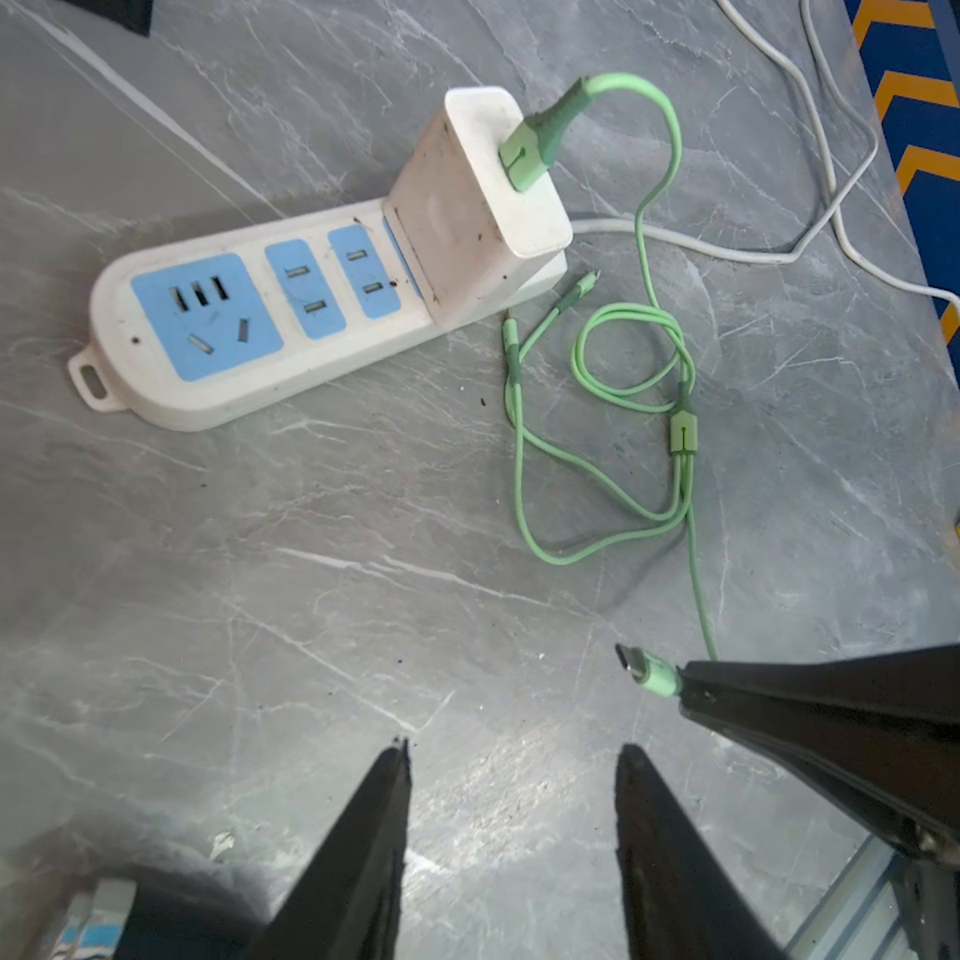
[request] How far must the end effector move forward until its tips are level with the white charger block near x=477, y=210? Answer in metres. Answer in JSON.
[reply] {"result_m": 0.129}
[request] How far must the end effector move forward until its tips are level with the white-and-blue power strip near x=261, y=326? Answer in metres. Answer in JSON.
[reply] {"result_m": 0.121}
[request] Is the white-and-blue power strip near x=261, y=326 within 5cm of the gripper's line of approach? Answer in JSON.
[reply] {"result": false}
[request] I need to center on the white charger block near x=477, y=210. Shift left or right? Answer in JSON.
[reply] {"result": "left"}
